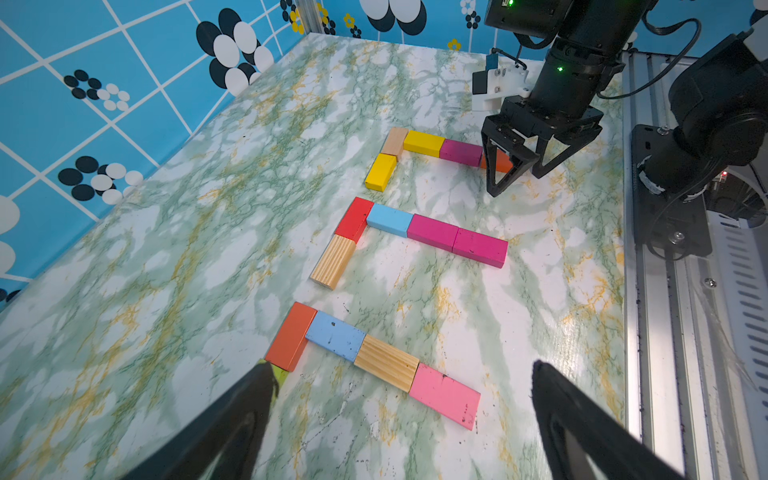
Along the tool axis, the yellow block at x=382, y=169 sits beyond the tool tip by 13.0 inches.
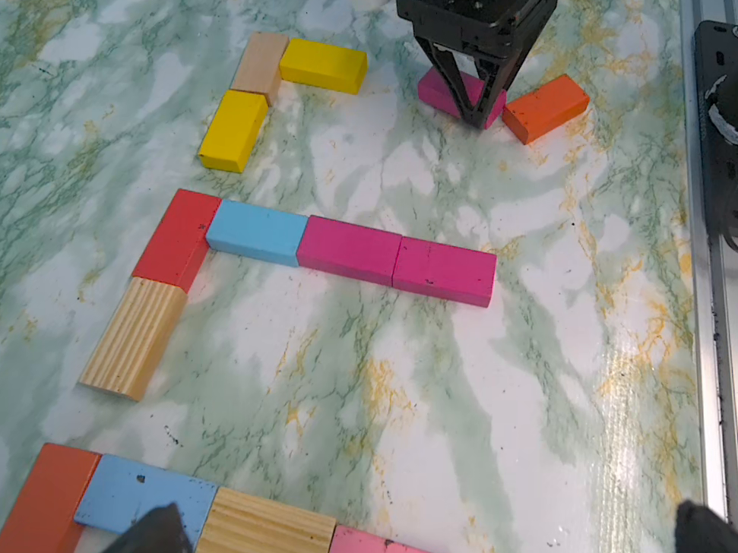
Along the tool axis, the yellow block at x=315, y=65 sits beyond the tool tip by 13.4 inches.
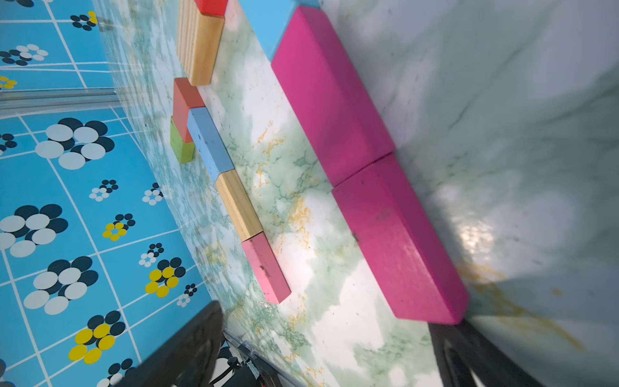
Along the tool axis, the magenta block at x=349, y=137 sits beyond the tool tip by 0.8 inches.
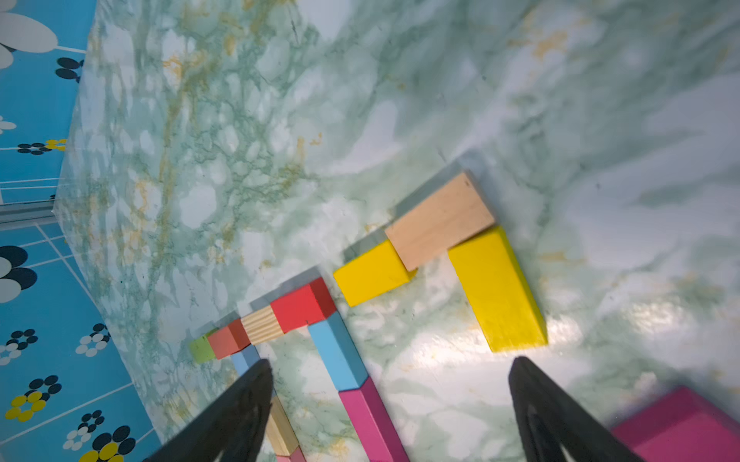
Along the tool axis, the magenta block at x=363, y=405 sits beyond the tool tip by 2.4 inches.
